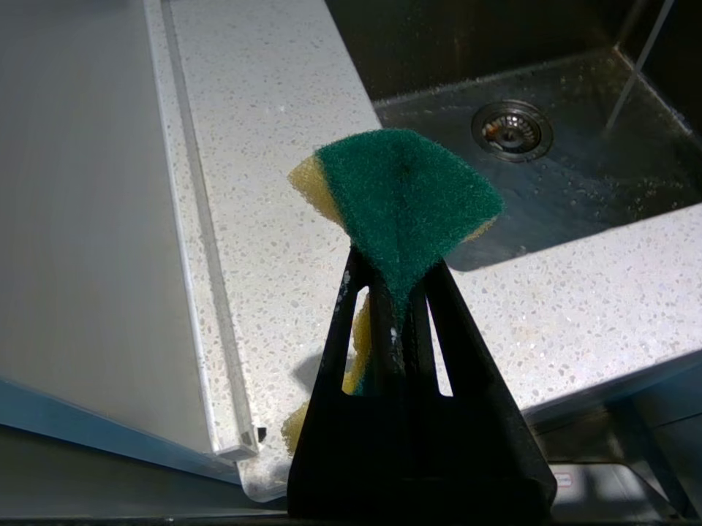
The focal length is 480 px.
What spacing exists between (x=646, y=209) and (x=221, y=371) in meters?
0.58

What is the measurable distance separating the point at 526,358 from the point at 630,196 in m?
0.44

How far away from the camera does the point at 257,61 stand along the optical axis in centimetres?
39.1

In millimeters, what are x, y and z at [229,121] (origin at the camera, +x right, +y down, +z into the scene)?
(-93, -107, 363)

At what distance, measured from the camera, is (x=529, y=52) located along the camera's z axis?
70.4cm

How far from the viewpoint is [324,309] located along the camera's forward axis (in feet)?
0.99

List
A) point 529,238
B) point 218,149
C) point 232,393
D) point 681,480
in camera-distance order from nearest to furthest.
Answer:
point 232,393 < point 218,149 < point 529,238 < point 681,480

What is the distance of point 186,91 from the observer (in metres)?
0.38

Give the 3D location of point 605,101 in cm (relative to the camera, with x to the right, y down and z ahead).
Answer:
(37.2, -23.8, 70.0)

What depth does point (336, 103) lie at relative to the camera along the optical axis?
381 millimetres

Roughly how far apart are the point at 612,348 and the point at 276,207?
239mm

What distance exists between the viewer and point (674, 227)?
344 mm

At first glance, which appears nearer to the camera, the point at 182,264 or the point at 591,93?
the point at 182,264

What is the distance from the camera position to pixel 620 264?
327 millimetres

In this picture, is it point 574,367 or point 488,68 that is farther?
point 488,68

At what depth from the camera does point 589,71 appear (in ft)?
2.38

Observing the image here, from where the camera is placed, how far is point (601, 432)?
1.05 meters

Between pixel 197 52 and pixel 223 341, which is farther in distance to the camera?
pixel 197 52

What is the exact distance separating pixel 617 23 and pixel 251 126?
63.5 centimetres

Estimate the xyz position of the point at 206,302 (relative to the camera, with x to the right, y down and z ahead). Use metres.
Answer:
(-0.090, 0.024, 0.295)

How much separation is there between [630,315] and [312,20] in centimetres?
34.7

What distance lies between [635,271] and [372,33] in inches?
16.96

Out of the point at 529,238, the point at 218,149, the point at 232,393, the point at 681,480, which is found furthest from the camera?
the point at 681,480
